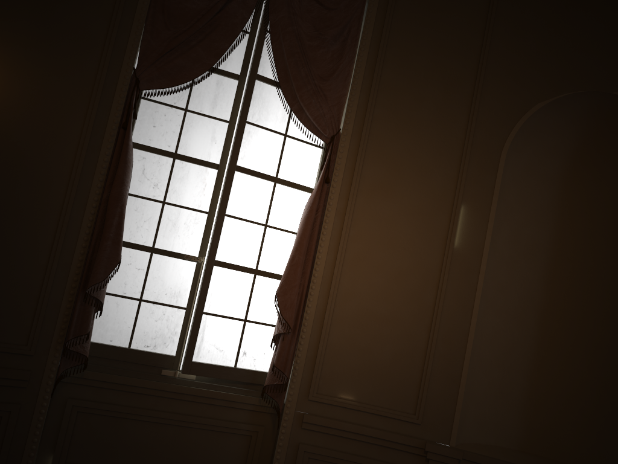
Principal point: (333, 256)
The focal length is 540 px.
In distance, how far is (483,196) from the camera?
3.34 m

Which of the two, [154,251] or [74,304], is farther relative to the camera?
[154,251]

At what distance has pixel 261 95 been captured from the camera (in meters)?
3.51

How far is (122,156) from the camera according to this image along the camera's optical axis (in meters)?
3.02

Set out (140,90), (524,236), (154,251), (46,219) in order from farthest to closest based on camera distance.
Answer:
(524,236) → (154,251) → (140,90) → (46,219)

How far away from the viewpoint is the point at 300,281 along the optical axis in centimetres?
330

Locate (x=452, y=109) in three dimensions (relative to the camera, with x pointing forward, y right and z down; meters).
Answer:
(3.45, 0.76, -0.95)

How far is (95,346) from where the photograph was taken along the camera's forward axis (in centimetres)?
324

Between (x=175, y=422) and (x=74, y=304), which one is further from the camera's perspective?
(x=175, y=422)

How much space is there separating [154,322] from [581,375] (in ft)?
8.90

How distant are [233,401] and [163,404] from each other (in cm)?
43

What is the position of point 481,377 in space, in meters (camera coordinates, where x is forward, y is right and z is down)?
(3.42, 0.95, 0.77)

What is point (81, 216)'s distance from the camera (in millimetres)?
3021

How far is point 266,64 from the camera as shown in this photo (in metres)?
3.52

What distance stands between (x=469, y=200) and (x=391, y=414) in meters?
1.40

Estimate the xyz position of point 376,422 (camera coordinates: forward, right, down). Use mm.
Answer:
(3258, 259, 1009)

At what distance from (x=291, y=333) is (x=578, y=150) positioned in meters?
2.26

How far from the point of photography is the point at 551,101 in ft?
10.9

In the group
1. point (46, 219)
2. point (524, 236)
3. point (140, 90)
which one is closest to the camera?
point (46, 219)

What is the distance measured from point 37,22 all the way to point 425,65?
2286 millimetres

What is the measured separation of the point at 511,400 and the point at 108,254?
2.64 m

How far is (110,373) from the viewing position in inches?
128

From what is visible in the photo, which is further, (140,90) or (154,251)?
(154,251)
